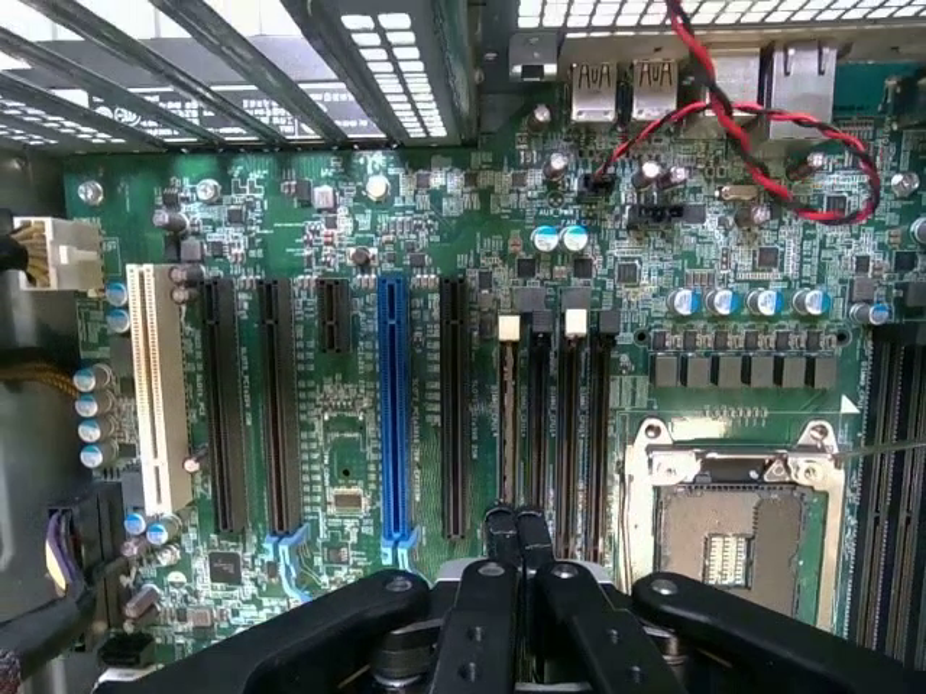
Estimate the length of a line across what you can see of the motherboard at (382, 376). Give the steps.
Actual size ≈ 26.6 cm
Edges: (85, 389), (869, 356)
Size in pixels = sqrt((869 - 85)^2 + (389 - 356)^2) = 785 px
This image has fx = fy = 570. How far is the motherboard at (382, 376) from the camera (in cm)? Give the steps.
Depth = focal length * actual size / size in pixels = 570 * 26.6 / 785 = 19.3 cm
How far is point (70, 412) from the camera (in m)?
0.202
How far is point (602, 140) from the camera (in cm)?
18.2
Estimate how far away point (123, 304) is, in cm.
19.1
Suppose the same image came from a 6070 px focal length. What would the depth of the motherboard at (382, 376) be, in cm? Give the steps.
Depth = focal length * actual size / size in pixels = 6070 * 26.6 / 785 = 205.7 cm
